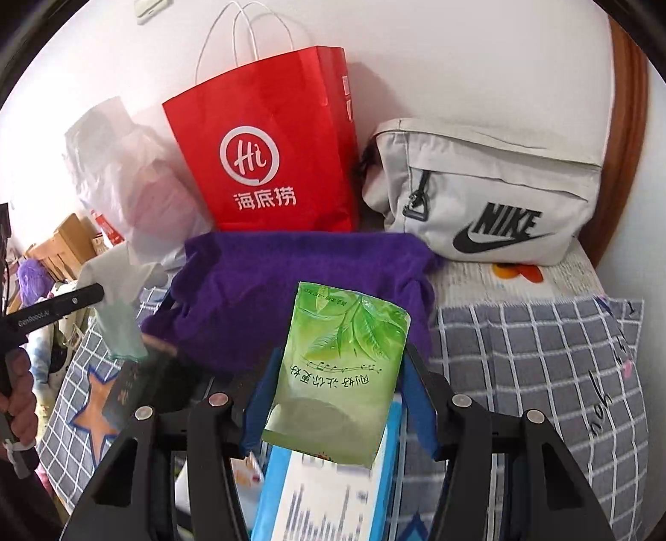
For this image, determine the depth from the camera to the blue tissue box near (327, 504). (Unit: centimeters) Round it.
12 cm
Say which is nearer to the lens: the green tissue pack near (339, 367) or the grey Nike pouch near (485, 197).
The green tissue pack
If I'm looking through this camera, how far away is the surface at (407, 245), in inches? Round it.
12 in
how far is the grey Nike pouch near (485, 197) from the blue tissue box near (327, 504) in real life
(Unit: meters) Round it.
0.33 m
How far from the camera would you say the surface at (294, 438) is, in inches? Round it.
4 in
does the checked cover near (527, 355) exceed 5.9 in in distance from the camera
Yes
